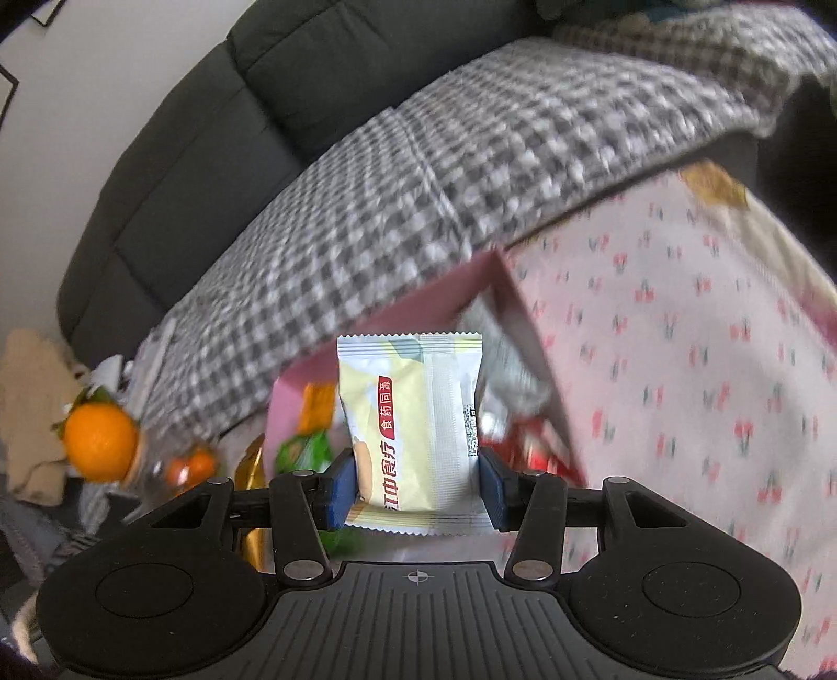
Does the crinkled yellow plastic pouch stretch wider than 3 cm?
Yes.
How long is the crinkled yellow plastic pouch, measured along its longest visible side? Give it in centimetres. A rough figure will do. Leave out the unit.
6
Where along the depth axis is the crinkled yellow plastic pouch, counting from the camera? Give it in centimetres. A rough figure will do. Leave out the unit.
14
